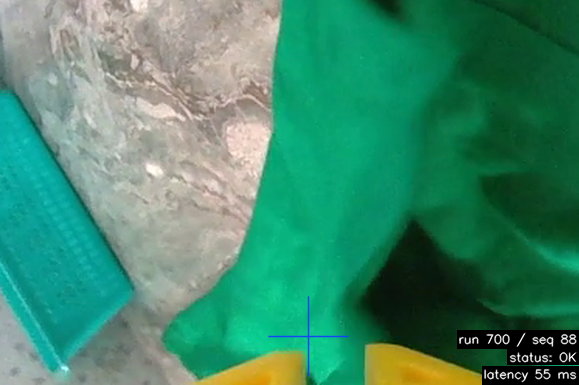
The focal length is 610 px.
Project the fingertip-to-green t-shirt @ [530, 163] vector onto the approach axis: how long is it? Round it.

9 centimetres

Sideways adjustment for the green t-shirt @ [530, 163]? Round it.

6 centimetres right

